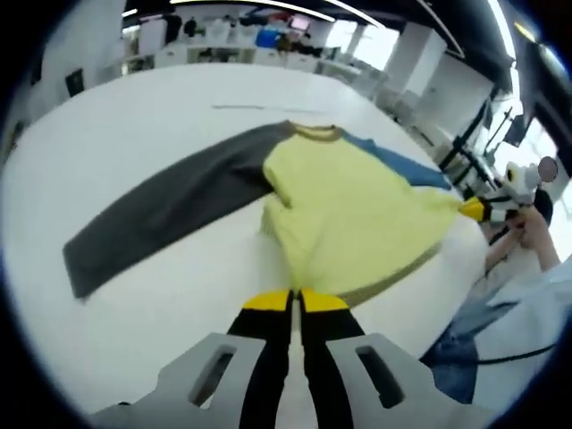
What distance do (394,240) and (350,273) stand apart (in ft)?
0.321

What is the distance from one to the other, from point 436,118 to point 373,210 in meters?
4.775

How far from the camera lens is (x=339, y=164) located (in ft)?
1.098

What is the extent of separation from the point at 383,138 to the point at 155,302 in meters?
0.655

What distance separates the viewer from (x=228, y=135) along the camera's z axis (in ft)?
1.018

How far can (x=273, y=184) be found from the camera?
0.251 meters

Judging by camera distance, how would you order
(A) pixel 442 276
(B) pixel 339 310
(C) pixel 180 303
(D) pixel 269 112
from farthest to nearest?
(D) pixel 269 112 → (A) pixel 442 276 → (C) pixel 180 303 → (B) pixel 339 310

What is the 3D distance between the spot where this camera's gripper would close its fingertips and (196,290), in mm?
98

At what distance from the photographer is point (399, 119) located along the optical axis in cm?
276.5

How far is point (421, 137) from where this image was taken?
140.64 inches

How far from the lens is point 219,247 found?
0.615ft

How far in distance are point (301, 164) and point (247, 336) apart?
0.272 meters

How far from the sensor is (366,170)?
352 millimetres

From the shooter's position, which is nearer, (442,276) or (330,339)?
(330,339)

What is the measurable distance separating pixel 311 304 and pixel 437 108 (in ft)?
16.489

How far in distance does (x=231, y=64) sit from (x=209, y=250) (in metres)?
0.923

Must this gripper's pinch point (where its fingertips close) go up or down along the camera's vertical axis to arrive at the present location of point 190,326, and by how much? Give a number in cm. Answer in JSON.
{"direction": "down", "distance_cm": 5.6}

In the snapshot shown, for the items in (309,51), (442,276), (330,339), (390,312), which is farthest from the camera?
(309,51)

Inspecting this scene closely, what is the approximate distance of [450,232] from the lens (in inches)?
12.99

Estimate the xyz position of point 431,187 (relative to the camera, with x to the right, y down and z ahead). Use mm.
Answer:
(391, -62, 434)

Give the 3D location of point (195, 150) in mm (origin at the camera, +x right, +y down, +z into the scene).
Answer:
(-157, -94, 266)

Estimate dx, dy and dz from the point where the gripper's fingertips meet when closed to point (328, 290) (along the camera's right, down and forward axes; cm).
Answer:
(3.8, 3.3, 5.5)

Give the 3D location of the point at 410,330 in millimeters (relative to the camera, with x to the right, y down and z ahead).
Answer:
(153, 157, 174)

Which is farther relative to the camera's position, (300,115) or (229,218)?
(300,115)

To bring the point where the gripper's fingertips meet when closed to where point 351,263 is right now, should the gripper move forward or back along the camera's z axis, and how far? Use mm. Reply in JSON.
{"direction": "forward", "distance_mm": 85}

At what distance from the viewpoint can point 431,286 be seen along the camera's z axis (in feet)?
0.736
